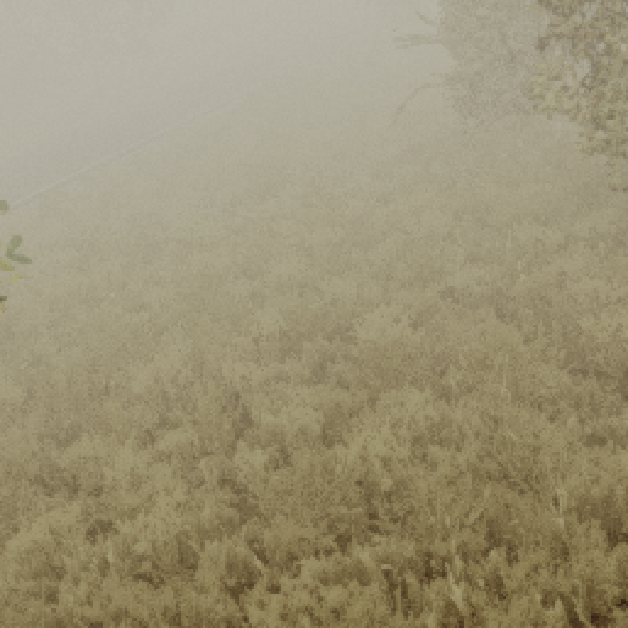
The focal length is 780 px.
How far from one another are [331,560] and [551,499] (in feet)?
4.64

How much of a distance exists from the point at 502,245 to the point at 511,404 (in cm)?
364

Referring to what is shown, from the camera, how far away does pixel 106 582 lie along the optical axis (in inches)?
191

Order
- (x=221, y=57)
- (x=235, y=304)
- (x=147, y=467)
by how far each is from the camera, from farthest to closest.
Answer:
(x=221, y=57) > (x=235, y=304) > (x=147, y=467)

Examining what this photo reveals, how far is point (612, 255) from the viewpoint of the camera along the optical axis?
898 centimetres

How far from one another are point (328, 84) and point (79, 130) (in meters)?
11.1

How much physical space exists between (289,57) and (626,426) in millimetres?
33844

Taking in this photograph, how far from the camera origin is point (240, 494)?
622 cm

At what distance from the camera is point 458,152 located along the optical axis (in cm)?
1264

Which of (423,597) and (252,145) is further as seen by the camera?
(252,145)

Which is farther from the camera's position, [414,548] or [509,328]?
[509,328]

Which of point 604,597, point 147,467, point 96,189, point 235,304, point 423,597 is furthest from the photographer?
point 96,189

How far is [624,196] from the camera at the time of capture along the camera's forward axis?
968 cm

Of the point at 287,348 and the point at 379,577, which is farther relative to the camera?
the point at 287,348

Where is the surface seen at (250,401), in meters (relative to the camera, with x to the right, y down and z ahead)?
(-0.62, 0.86, 7.33)

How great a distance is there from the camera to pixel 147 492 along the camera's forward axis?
5.67 m

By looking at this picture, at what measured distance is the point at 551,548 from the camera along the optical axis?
4.89 meters

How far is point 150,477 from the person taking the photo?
5787mm

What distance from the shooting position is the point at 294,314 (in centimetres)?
802

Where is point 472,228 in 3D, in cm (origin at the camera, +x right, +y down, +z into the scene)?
(191, -97, 1035)

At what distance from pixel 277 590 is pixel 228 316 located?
14.8 ft

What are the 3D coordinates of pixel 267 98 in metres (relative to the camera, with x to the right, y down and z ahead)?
(-1.56, -6.26, 25.05)
